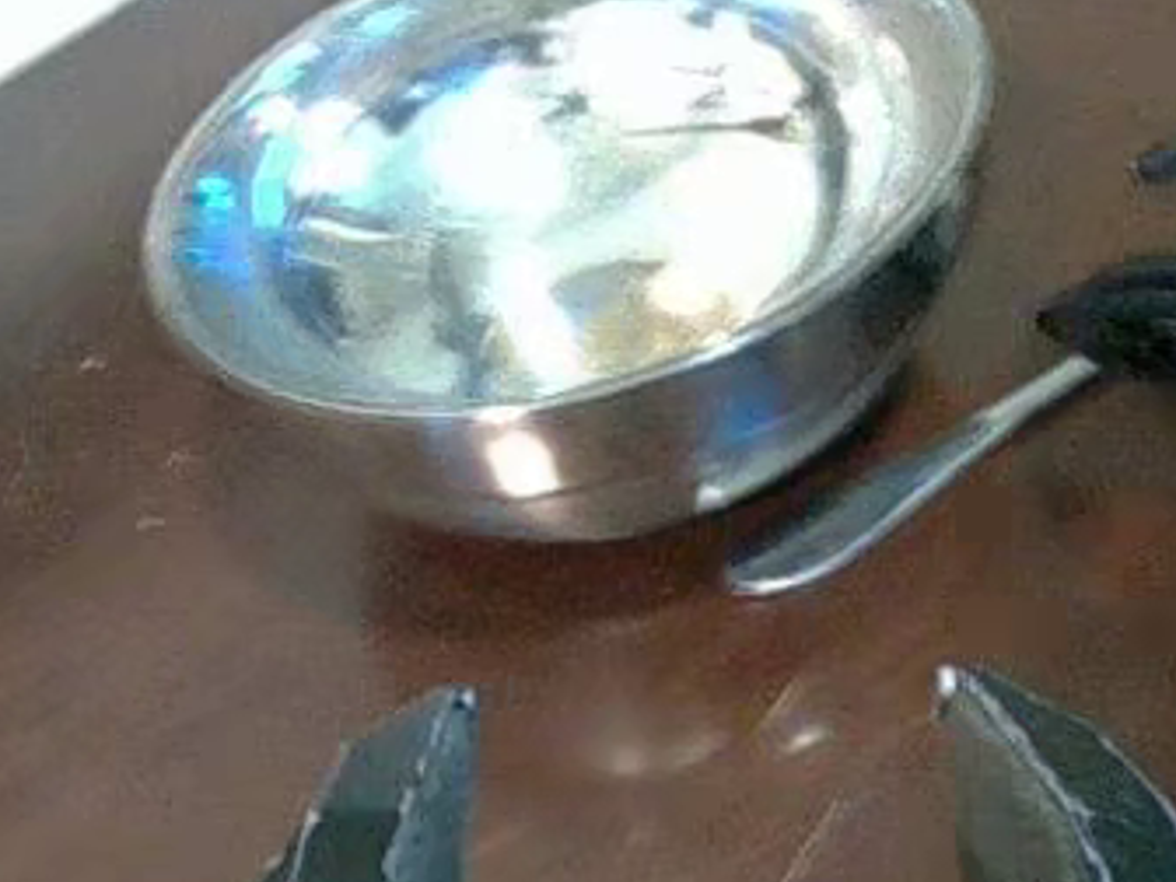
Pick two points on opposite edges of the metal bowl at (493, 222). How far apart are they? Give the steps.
Physical size ≈ 16.3 cm
Edges: (148, 222), (957, 222)
Apparent size = 957 - 148 = 809 px
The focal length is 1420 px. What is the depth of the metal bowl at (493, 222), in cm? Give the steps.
Depth = focal length · physical size / apparent size = 1420 · 16.3 / 809 = 28.6 cm
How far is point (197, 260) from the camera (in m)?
0.294
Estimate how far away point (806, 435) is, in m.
0.263
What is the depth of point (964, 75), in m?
0.265
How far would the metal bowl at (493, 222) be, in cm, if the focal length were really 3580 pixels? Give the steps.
Depth = focal length · physical size / apparent size = 3580 · 16.3 / 809 = 72.1 cm
